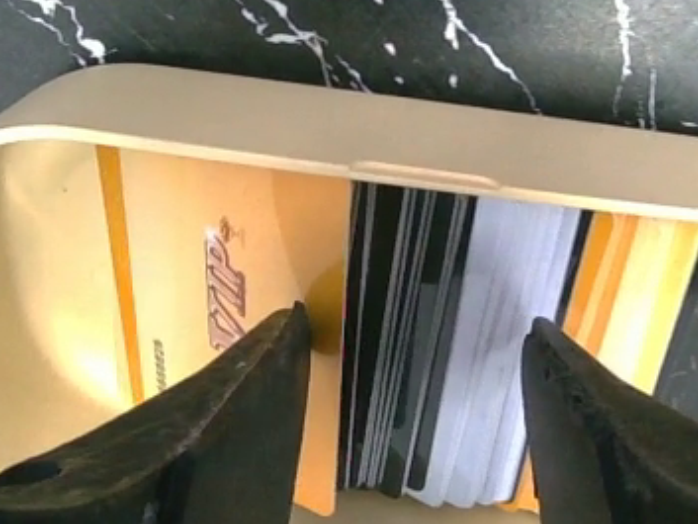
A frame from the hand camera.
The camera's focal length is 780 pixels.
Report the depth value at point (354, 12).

6.1 in

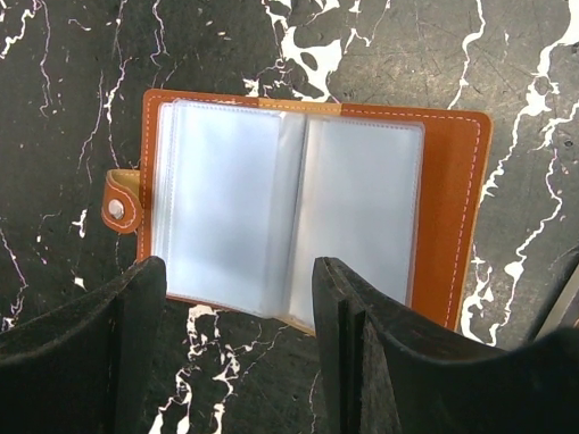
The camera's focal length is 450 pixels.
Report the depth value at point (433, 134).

6.2 in

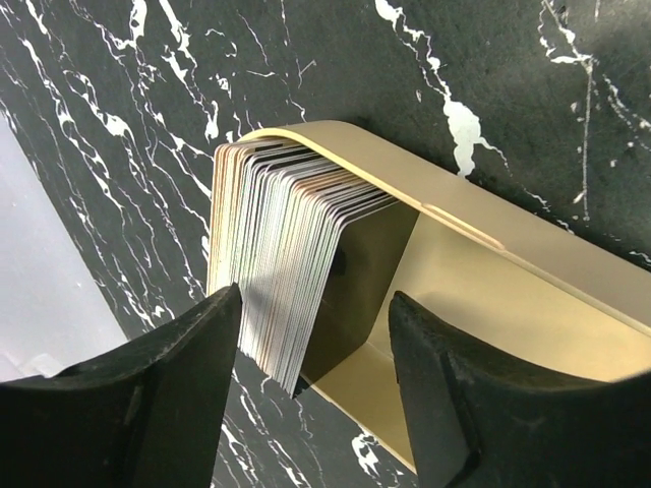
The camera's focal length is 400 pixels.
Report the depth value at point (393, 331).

5.3 in

